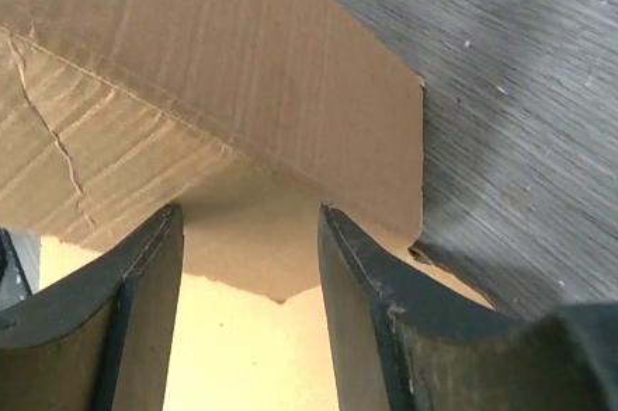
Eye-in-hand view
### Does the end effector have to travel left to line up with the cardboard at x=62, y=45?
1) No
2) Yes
2

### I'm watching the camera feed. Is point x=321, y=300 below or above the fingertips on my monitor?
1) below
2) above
1

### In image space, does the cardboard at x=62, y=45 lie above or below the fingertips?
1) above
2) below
1

